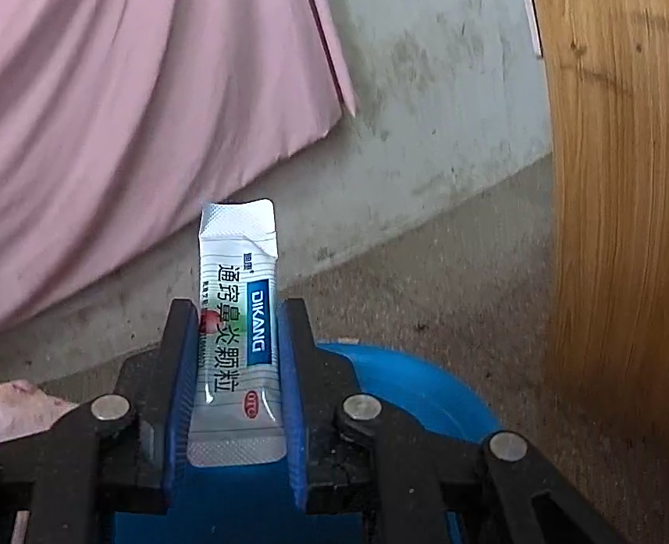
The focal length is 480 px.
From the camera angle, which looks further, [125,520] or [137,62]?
[137,62]

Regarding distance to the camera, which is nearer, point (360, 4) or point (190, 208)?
point (190, 208)

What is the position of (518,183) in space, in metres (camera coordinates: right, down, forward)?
(0.630, -0.270, 1.518)

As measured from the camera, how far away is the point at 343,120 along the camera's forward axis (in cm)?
119.2

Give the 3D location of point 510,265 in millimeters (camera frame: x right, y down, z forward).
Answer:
(449, -3, 1161)

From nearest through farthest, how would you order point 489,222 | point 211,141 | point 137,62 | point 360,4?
point 137,62, point 211,141, point 360,4, point 489,222

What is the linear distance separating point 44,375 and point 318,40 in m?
1.07

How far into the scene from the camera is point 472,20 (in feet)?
4.23

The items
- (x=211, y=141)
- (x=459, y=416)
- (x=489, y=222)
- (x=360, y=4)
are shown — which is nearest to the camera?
(x=459, y=416)

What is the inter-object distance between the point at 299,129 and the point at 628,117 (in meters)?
0.75

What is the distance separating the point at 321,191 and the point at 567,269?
724mm

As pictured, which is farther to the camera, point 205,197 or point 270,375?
point 205,197

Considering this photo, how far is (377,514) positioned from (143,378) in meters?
0.05

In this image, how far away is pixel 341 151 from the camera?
1.22 m

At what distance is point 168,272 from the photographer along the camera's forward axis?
3.646ft

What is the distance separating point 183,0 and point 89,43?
0.22 m

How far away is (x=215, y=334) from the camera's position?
11.7cm

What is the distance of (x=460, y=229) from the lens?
4.487ft

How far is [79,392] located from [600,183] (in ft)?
3.73

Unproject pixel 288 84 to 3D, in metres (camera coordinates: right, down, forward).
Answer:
(-0.095, -0.416, 1.009)

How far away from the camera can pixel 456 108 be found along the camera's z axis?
1361 mm

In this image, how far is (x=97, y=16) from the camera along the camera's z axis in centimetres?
78.5

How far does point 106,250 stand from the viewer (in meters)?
0.95
